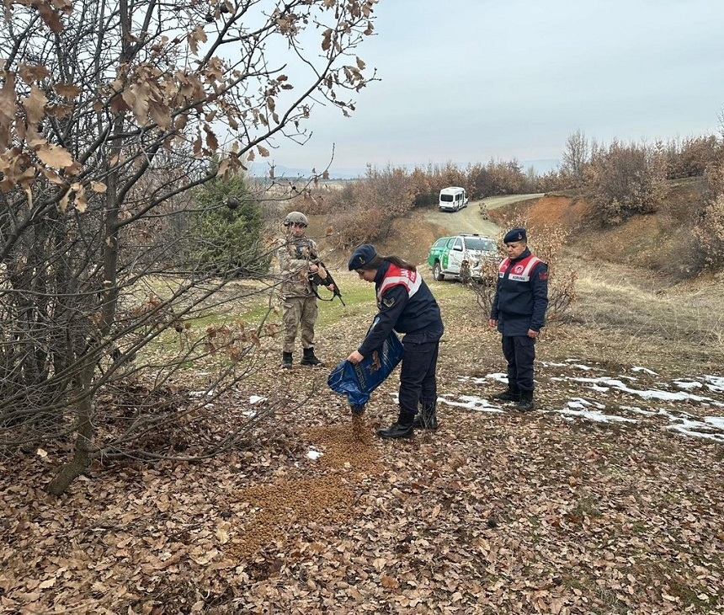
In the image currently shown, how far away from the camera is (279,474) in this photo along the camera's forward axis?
3.94m

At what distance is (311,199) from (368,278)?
3.59 feet

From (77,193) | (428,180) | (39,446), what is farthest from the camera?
(428,180)

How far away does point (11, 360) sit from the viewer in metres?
3.11

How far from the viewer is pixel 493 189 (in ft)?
136

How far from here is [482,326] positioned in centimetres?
988

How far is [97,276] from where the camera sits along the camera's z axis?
341cm

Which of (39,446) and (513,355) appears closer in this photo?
(39,446)

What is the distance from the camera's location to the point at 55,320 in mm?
3020

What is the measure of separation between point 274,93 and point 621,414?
190 inches

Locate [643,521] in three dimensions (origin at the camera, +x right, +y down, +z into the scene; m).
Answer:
(1.98, 1.50, 3.57)

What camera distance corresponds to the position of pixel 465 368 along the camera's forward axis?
23.9ft

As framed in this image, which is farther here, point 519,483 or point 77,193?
point 519,483

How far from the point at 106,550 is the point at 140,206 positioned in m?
2.07

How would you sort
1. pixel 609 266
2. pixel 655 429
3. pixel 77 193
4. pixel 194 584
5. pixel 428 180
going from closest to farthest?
pixel 77 193 < pixel 194 584 < pixel 655 429 < pixel 609 266 < pixel 428 180

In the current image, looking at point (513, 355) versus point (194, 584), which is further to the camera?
point (513, 355)

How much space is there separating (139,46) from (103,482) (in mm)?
2891

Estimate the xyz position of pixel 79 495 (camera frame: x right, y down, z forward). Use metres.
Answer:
(-1.92, 1.28, 3.45)

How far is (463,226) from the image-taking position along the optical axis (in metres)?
31.7

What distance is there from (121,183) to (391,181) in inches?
1189

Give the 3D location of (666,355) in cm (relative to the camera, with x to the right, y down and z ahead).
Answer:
(480, 75, 802)

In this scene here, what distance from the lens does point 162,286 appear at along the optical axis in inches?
208

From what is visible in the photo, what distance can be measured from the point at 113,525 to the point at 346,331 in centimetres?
670
